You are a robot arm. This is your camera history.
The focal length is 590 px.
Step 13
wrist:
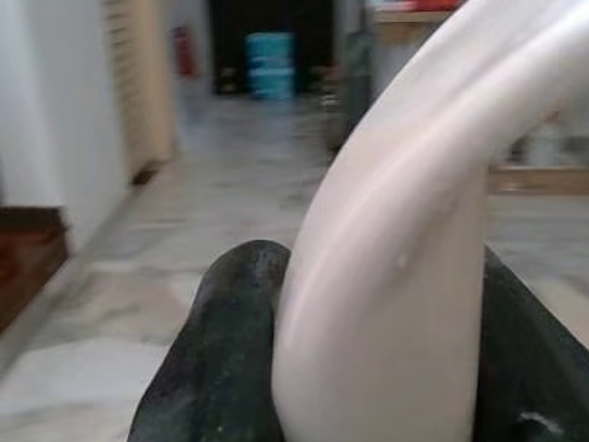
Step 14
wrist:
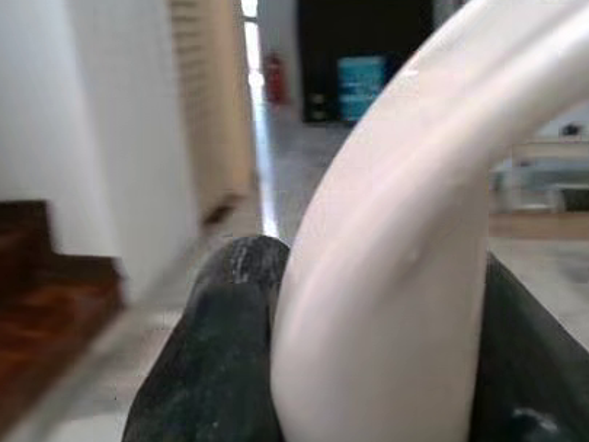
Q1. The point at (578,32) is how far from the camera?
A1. 6.4 cm

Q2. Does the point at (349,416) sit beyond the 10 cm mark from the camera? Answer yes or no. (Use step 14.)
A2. no

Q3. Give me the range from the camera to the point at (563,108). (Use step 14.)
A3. 6.8 cm

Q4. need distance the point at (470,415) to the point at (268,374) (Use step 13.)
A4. 2.1 cm

